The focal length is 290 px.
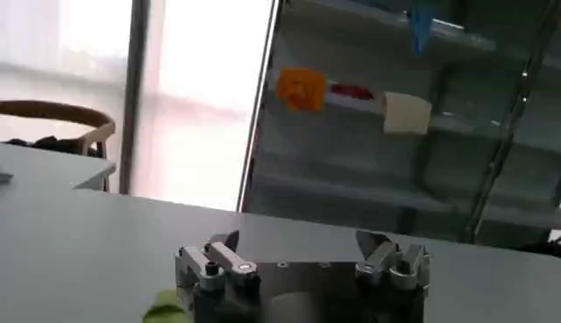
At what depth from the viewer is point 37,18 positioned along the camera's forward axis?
59.66 inches

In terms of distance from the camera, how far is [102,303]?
321mm

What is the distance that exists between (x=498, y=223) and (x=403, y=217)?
59.6 cm

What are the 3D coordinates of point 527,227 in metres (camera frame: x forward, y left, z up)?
(1.740, -1.491, -0.379)

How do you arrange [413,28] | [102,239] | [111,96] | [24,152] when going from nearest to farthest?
[102,239], [24,152], [413,28], [111,96]

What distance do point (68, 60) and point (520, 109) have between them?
216.7cm

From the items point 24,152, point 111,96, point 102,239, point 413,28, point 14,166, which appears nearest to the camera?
point 102,239

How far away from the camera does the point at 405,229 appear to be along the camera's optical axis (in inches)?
65.14

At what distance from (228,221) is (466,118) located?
5.016ft

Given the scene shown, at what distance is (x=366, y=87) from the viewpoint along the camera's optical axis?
152.4 centimetres

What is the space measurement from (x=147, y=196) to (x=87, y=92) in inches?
26.61

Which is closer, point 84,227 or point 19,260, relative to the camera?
point 19,260

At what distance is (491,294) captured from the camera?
0.504 m

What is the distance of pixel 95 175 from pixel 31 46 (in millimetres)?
1437

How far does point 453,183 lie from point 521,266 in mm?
1069

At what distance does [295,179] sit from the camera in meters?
1.182

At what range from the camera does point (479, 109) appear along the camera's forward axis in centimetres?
154.7

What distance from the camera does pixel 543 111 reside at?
5.352 ft

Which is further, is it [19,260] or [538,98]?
[538,98]

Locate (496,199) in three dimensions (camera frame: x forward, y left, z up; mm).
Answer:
(1600, -1200, -192)

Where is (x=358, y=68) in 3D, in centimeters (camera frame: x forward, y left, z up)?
(149.7, -40.2, 49.9)

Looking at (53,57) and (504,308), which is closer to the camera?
(504,308)

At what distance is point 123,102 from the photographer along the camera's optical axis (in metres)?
1.640
